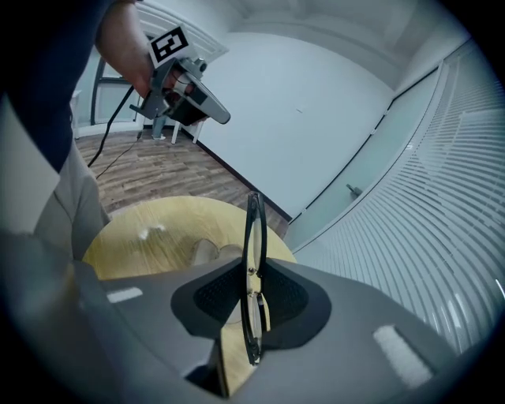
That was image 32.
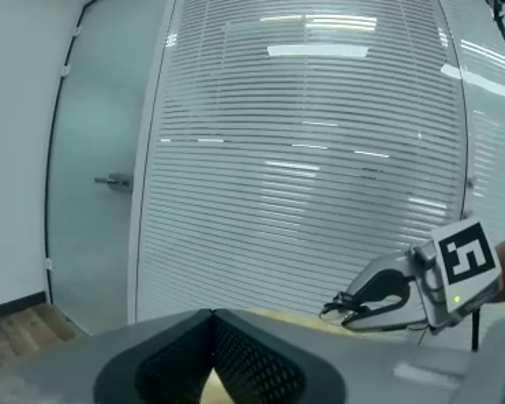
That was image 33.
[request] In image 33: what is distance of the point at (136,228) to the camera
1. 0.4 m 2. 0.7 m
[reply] 2.
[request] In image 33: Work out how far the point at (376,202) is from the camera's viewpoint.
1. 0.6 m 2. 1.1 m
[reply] 1.
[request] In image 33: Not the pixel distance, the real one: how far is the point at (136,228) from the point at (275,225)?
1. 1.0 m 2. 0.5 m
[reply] 2.
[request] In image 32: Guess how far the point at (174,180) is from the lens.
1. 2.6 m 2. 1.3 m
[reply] 2.
